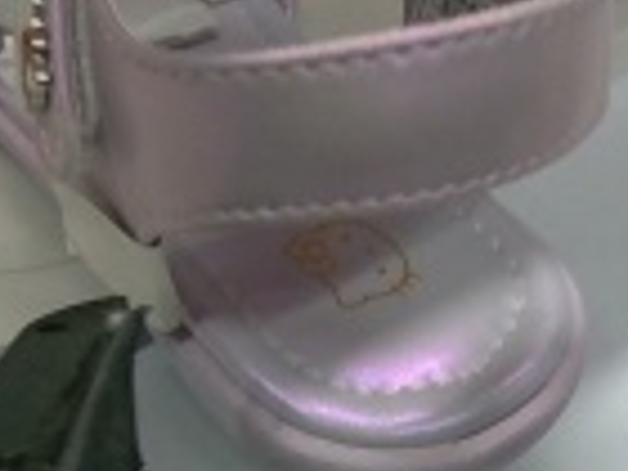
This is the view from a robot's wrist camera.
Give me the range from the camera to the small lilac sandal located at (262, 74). 9.7 cm.
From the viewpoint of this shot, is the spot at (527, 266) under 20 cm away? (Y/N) Y.
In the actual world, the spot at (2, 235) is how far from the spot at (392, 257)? 6.7 cm.
